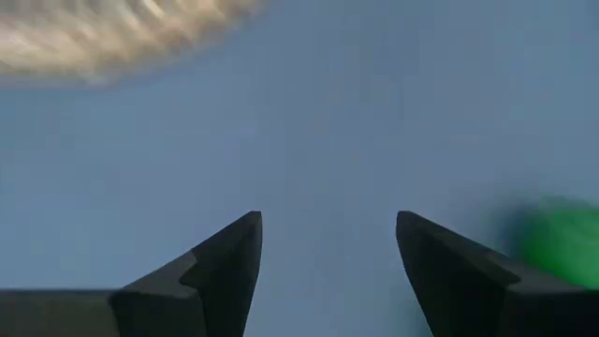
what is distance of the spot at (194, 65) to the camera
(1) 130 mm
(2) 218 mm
2
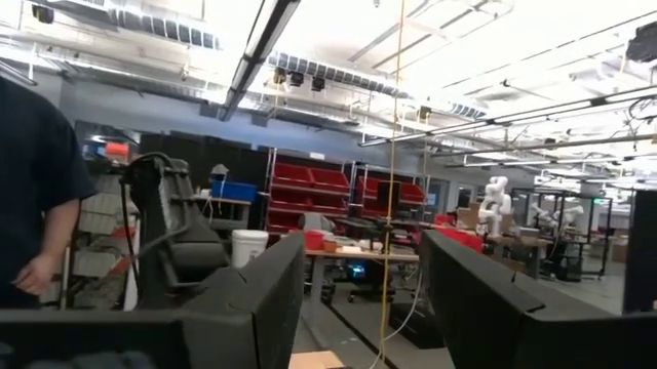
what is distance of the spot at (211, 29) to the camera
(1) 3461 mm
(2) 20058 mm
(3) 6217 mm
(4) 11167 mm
1
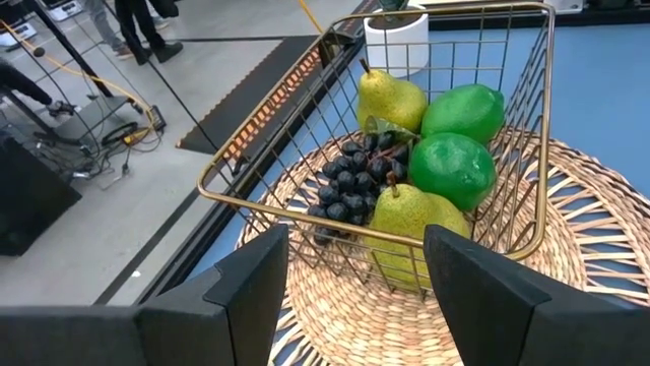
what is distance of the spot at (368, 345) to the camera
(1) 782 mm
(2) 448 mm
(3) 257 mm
3
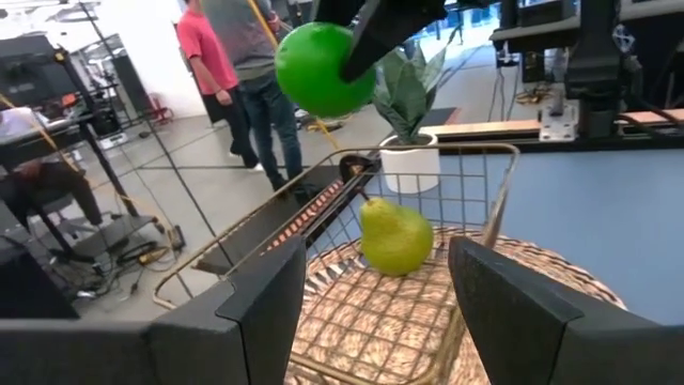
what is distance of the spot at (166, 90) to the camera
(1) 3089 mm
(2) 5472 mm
2
